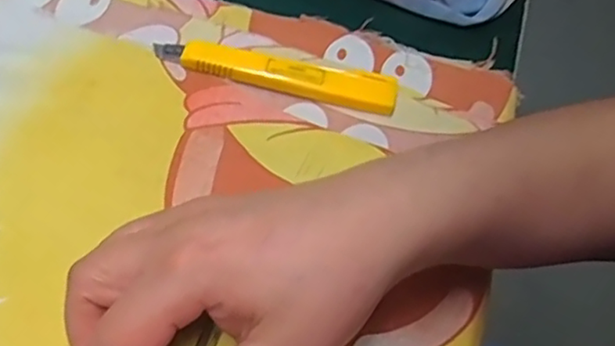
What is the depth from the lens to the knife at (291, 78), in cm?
33.1
